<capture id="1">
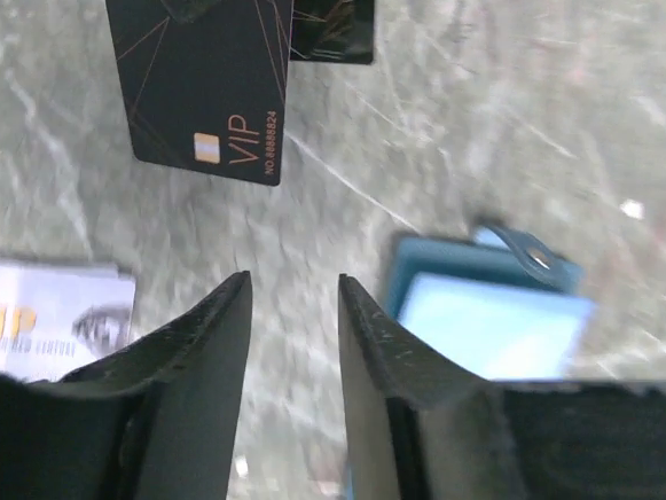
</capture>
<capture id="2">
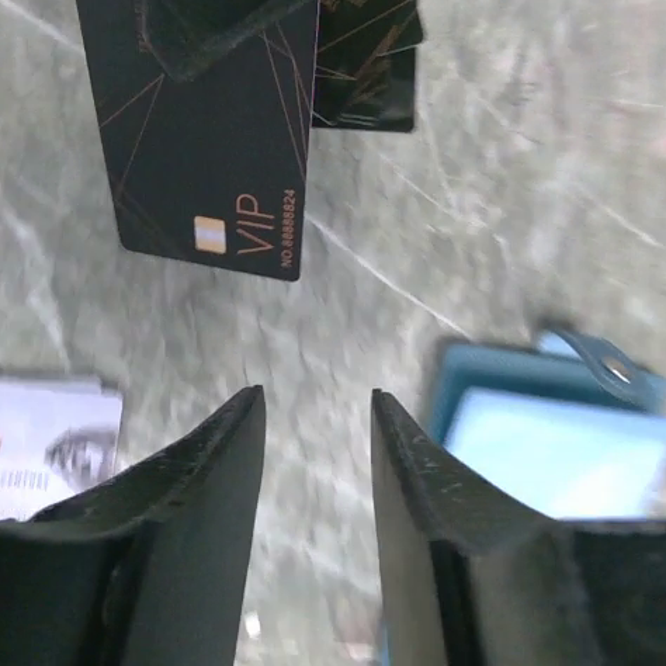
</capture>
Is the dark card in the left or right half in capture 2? left
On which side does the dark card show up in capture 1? left
